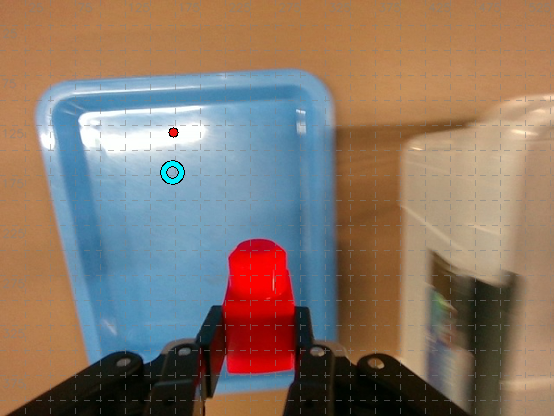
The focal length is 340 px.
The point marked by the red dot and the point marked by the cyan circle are 4.0 centimetres apart.
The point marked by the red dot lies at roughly 32.5 centimetres from the camera.
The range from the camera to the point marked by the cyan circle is 33.4 centimetres.
